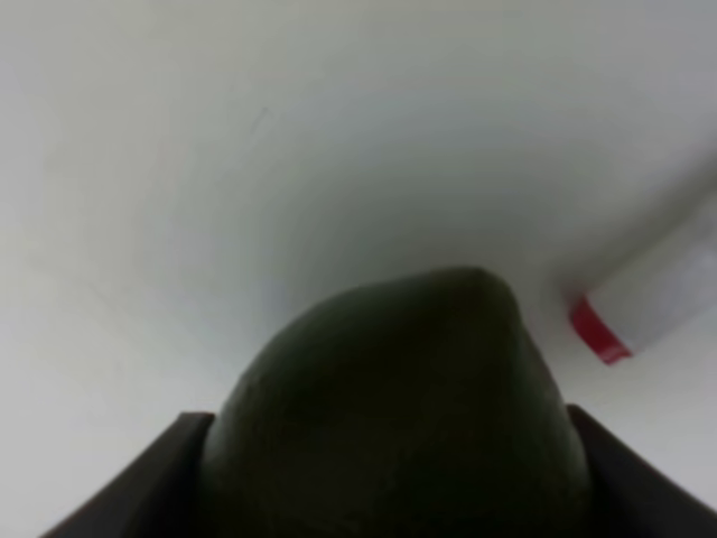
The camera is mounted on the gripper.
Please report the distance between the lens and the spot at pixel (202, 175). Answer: 143 mm
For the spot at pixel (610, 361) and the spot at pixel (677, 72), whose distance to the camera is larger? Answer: the spot at pixel (610, 361)
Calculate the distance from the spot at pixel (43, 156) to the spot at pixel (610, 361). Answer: 130 mm
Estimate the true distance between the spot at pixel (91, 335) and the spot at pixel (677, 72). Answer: 136 mm
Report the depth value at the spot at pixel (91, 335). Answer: 157 mm
